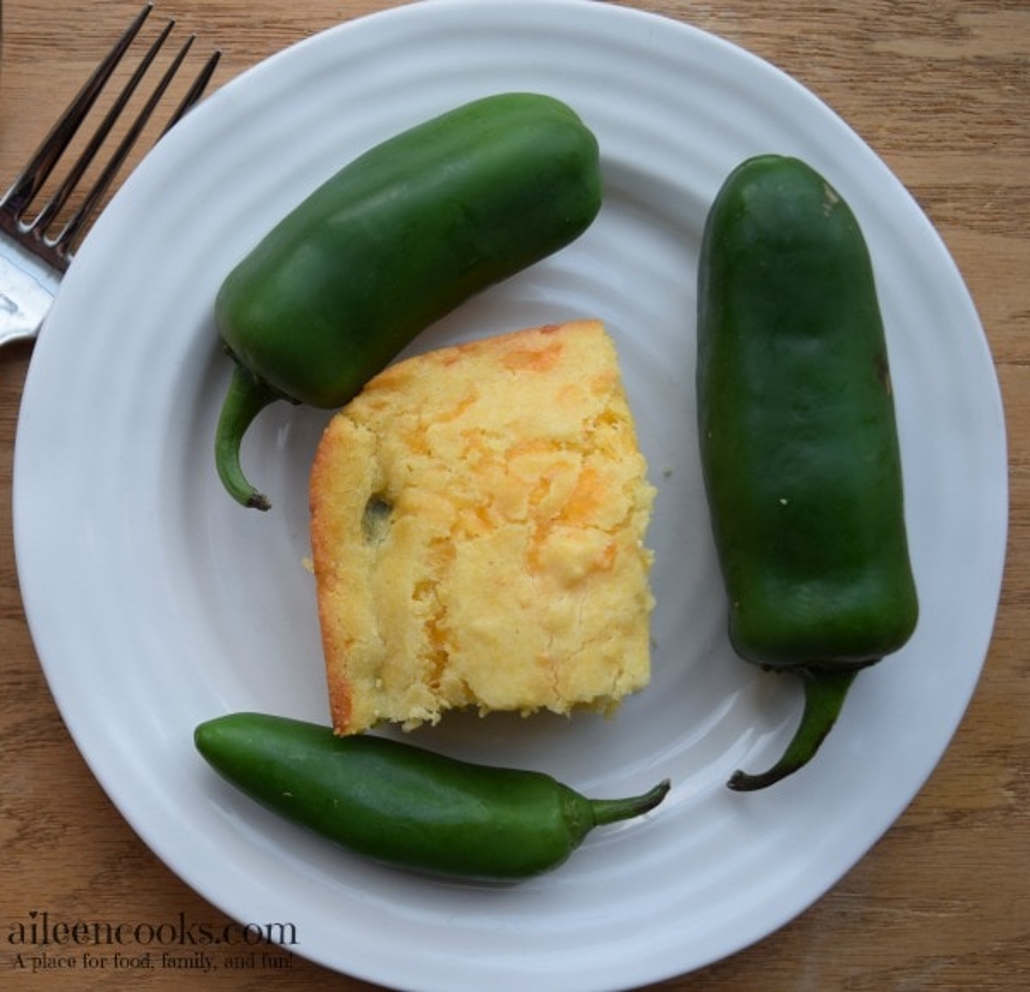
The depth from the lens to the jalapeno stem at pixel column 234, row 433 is 27.6cm.
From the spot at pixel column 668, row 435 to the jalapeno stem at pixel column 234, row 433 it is 7.9cm.
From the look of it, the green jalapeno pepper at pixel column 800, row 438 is 26.4cm from the camera.
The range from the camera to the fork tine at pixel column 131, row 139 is 29.1cm.
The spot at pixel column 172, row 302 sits 28.3cm from the camera.
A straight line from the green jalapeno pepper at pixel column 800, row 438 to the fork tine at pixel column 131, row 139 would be 13.1cm long.
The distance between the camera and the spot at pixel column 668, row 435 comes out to 29.6cm.
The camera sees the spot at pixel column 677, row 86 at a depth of 28.4cm.
